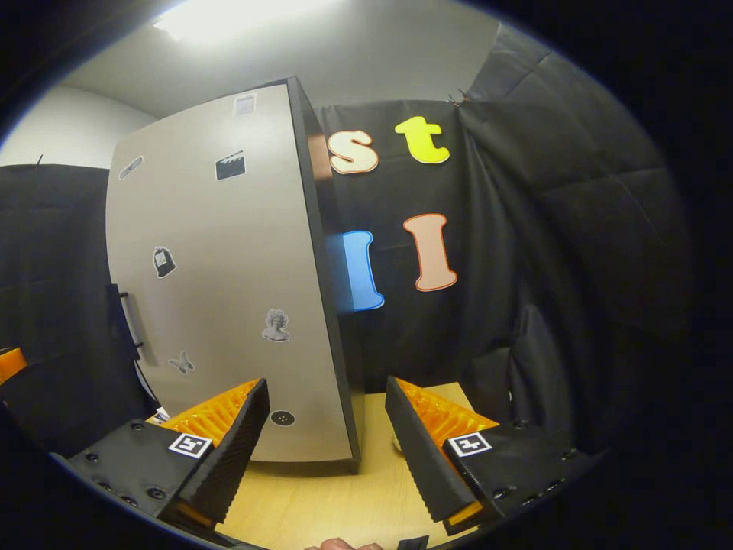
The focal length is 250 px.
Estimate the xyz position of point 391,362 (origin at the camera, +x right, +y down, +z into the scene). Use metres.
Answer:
(0.103, 0.372, 0.863)

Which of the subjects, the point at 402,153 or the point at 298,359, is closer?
the point at 298,359

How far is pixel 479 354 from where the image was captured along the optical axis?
84.9cm

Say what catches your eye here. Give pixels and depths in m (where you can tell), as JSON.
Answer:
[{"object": "cabinet door", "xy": [218, 290], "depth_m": 0.290}, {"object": "handle", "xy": [122, 322]}]

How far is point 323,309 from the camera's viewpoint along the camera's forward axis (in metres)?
0.316

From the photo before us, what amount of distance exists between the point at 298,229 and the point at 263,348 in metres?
0.197

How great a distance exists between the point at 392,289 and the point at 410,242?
19.7 cm

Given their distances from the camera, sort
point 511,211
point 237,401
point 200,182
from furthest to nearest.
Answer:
point 511,211 → point 200,182 → point 237,401

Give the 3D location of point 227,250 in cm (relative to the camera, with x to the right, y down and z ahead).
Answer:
(-18.4, -3.9, 28.5)

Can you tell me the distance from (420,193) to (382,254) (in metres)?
0.302

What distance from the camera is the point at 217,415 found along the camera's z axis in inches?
3.29

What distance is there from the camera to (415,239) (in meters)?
0.846

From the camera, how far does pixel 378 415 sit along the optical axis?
0.589 metres

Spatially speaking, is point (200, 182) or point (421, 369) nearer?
point (200, 182)

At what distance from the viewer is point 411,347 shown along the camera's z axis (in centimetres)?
87.0

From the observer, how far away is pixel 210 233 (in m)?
0.278

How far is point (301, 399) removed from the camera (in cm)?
32.8

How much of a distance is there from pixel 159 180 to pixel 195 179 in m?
0.079
